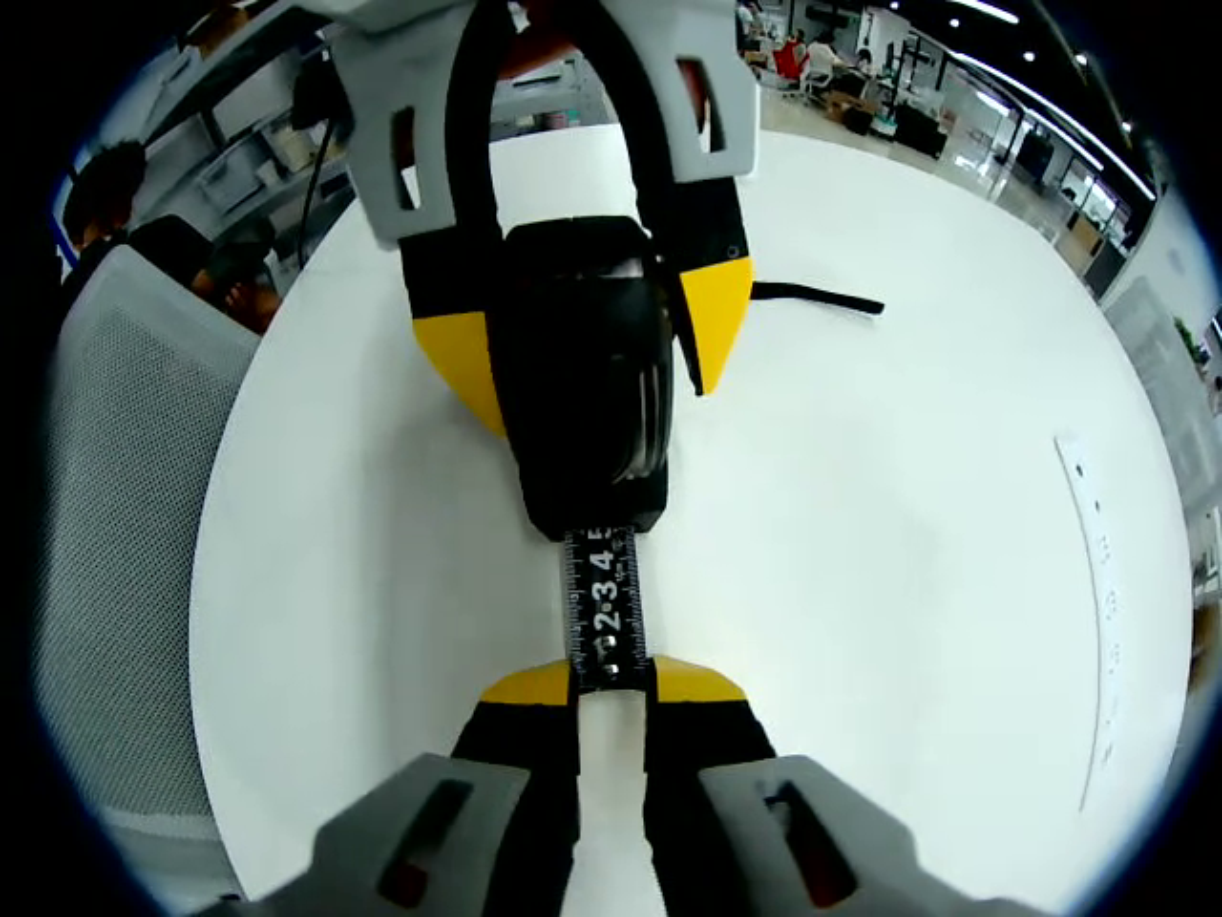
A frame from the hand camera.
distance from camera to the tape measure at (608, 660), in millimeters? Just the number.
111
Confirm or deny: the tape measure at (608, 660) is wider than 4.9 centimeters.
No.
